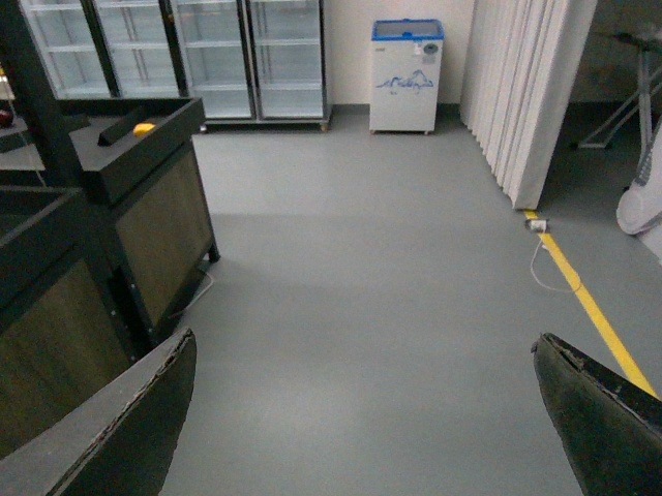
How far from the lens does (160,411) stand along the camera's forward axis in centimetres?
8.2

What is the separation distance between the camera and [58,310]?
2.989 feet

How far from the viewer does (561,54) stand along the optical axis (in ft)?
5.659

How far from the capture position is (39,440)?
0.207 feet

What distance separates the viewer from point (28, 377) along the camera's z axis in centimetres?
82.9

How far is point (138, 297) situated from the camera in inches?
46.43

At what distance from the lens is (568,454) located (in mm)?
89

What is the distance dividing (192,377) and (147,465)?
2.3 cm

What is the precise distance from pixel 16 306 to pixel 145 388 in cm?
93.8

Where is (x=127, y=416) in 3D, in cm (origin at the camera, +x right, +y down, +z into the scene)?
(-3.5, 2.8, 7.1)

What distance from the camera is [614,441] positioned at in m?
0.075

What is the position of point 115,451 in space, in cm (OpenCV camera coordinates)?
(-3.6, 3.3, 6.8)

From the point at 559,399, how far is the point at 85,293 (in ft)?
3.671

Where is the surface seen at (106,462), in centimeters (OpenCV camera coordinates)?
(-3.7, 3.4, 6.6)

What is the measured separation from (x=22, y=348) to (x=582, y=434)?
100.5cm

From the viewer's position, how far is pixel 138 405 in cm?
7.3
